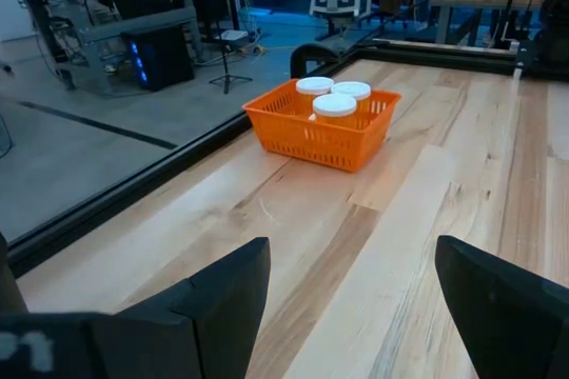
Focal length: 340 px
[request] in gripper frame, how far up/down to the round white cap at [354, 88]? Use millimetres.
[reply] Up by 35mm.
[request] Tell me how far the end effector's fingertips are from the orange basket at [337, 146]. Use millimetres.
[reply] Approx. 248mm.
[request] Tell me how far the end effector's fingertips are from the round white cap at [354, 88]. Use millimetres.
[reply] Approx. 309mm.
